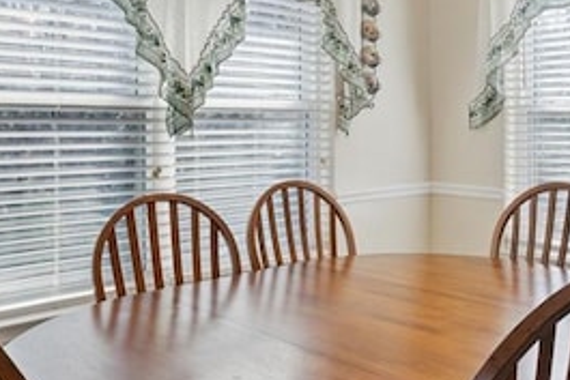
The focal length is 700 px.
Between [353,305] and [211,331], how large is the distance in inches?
16.7

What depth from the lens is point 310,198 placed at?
3.29 metres

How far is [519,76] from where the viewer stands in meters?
3.54

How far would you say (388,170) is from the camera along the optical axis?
3.80 metres

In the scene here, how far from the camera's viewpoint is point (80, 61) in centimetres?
260

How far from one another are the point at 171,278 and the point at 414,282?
1150 millimetres

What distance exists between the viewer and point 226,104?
10.1ft

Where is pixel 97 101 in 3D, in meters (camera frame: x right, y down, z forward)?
(-0.70, -0.34, 2.65)

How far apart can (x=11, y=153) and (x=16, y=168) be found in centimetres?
6

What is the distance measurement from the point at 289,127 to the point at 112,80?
37.8 inches

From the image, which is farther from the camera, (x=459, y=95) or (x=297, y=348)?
(x=459, y=95)

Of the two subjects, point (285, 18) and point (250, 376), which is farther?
point (285, 18)

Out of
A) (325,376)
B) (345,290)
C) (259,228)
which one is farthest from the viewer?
(259,228)

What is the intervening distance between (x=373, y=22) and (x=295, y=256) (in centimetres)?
152

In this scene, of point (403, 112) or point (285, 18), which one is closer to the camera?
point (285, 18)

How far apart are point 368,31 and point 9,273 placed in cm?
208

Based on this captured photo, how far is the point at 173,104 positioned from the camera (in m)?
2.77

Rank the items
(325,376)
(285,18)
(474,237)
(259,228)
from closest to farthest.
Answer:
(325,376), (259,228), (285,18), (474,237)

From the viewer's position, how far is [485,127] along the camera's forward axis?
12.2 ft

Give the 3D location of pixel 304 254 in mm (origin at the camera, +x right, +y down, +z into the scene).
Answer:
(77, 237, 2669)

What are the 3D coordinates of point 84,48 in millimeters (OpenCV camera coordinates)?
(-741, -534, 2607)

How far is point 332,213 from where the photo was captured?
2709 millimetres

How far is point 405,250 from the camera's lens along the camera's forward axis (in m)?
3.93
